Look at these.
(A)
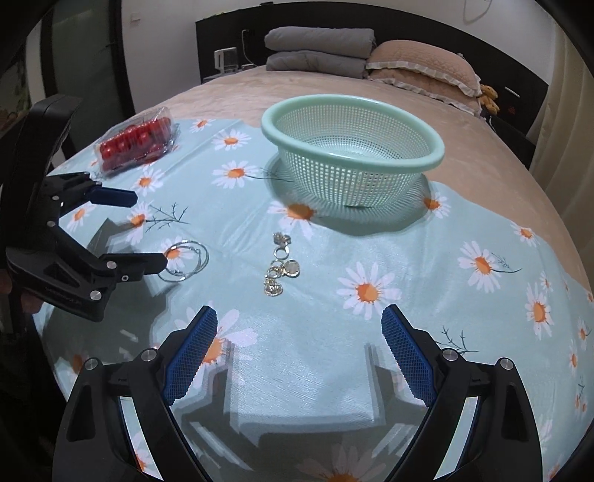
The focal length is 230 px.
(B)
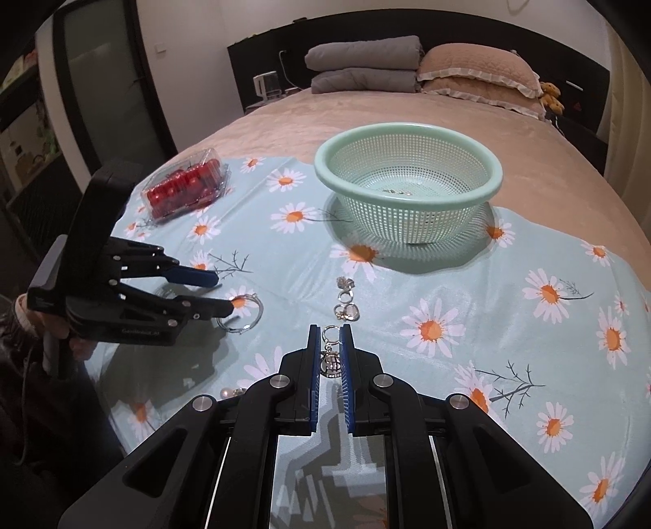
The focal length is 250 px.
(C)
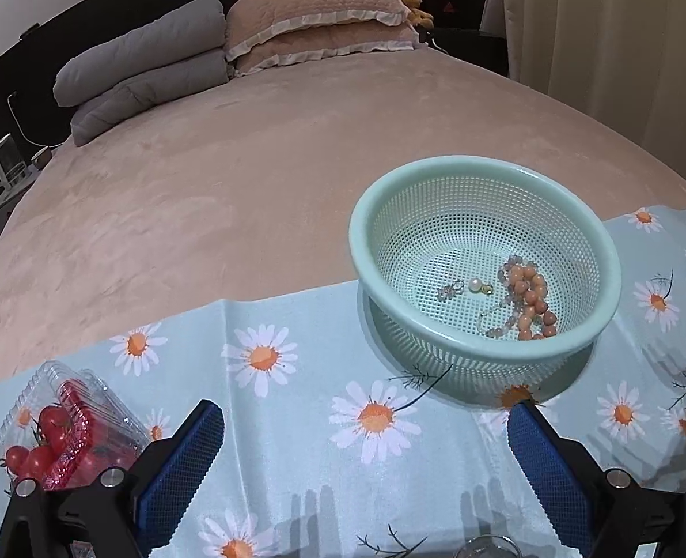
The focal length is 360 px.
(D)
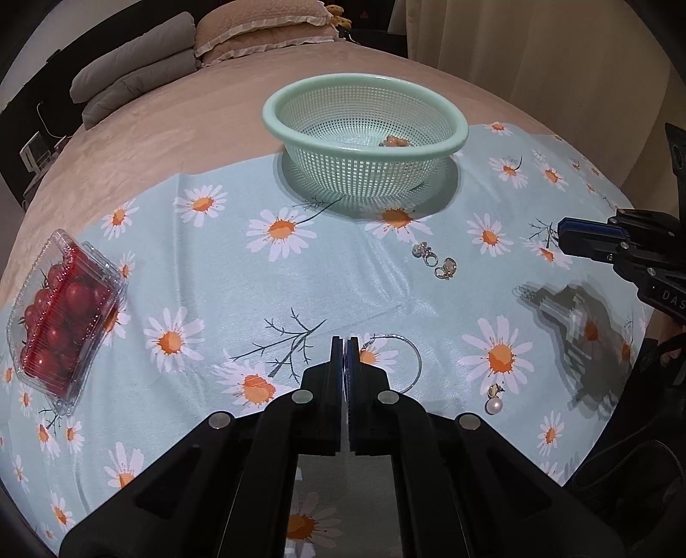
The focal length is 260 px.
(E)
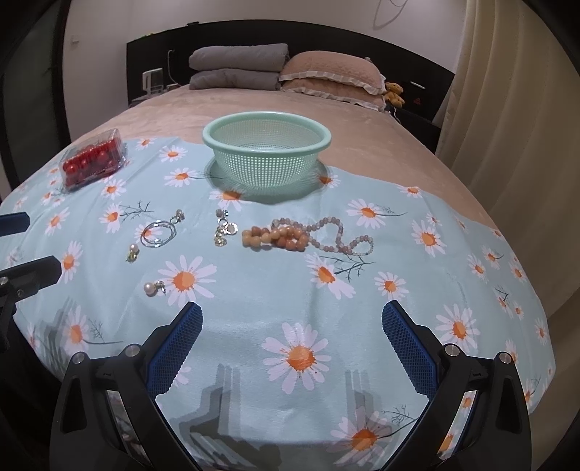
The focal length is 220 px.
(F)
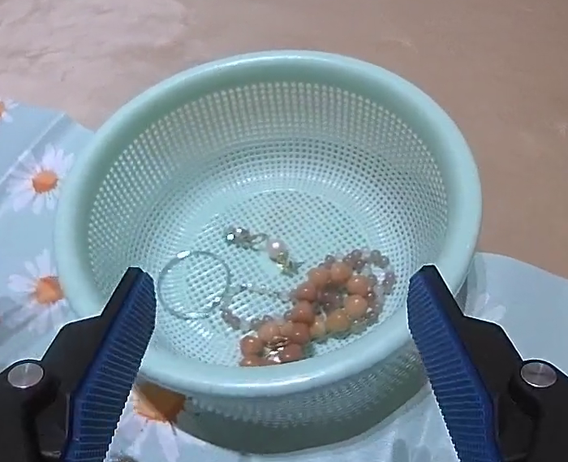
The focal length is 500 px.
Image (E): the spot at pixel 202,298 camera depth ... 7.7 inches.
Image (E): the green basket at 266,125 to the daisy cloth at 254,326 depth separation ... 8.8 inches.
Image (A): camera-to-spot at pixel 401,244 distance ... 7.9 inches.
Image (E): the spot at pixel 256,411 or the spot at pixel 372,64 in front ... The spot at pixel 256,411.
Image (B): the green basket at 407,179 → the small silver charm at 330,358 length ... 11.8 inches.
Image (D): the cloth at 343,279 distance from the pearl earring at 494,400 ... 5.8 inches.
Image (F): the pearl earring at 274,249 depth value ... 11.6 inches.
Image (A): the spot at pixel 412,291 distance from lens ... 6.8 inches.
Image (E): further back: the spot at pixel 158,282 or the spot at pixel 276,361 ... The spot at pixel 158,282.
